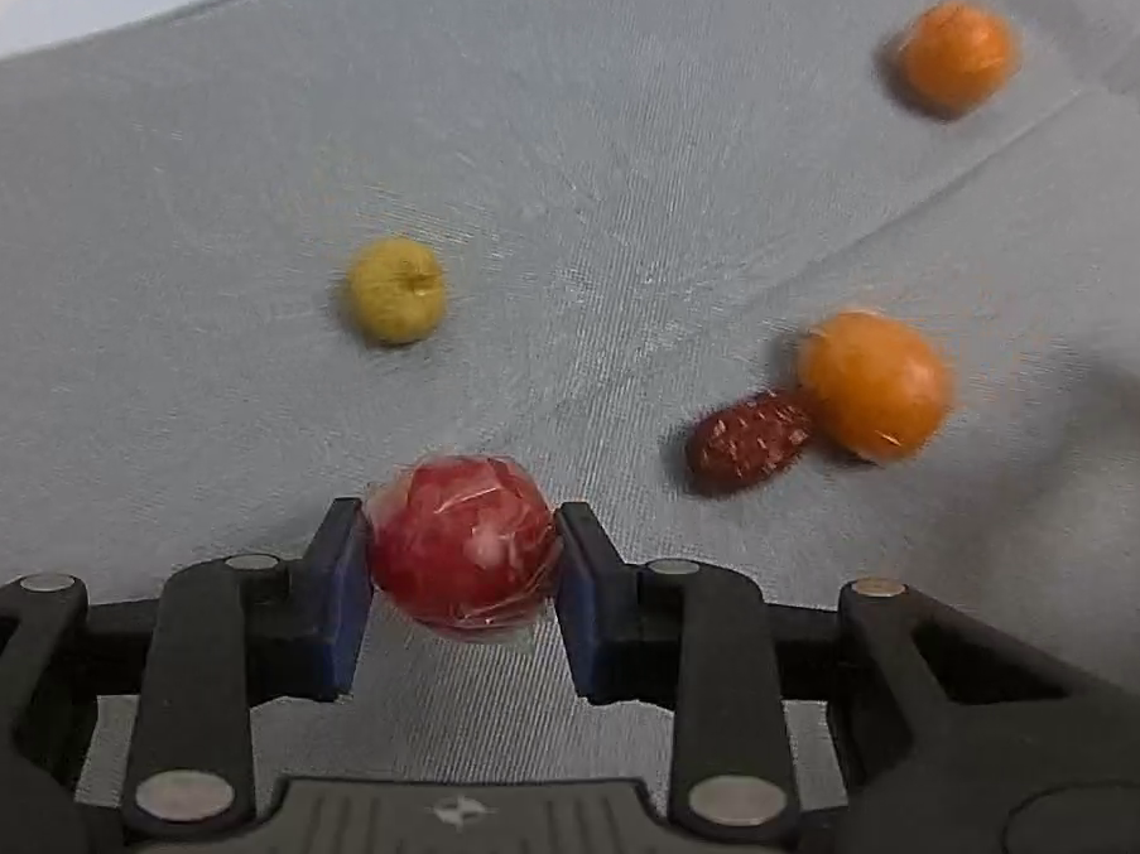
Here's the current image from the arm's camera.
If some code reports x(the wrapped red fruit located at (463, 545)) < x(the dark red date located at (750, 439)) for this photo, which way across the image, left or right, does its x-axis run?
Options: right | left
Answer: right
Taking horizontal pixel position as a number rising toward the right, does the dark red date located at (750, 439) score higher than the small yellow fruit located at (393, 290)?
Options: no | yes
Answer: yes
